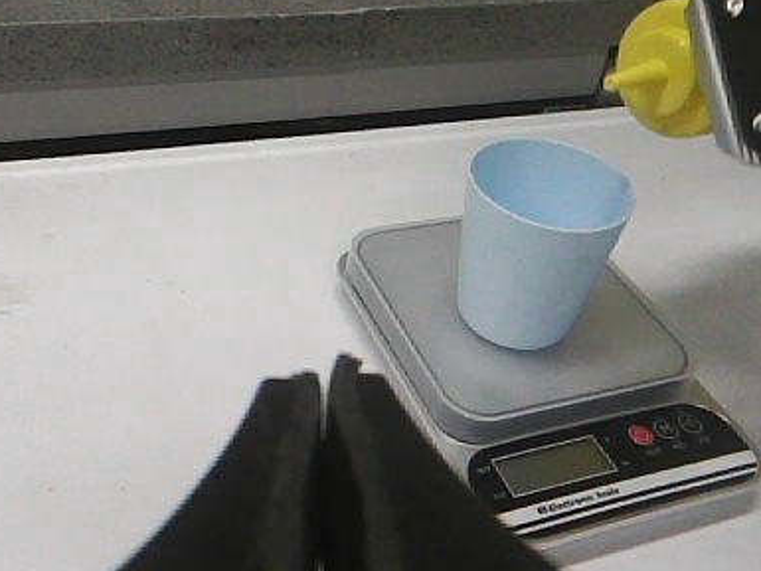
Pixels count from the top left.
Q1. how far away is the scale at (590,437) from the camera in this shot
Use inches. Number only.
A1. 17.7

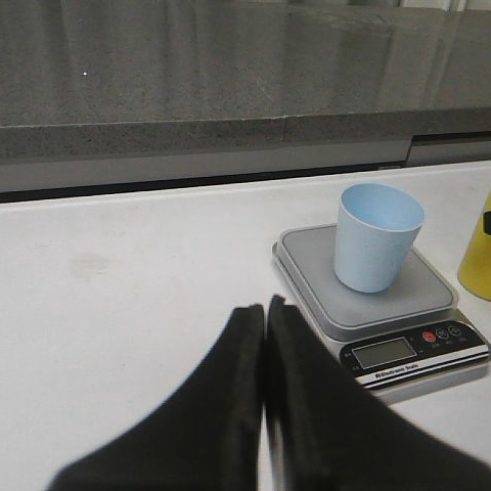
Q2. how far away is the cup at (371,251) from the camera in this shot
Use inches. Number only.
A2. 16.9

